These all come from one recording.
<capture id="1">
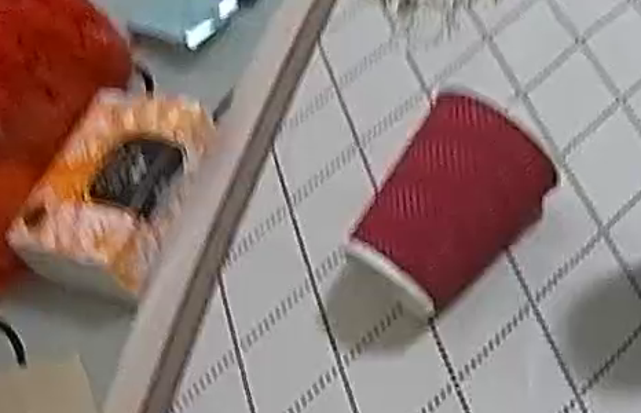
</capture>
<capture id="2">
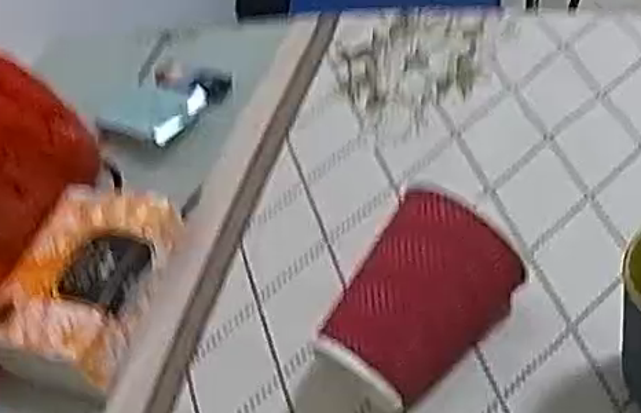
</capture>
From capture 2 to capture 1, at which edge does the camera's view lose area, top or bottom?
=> top
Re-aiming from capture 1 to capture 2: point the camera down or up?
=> up
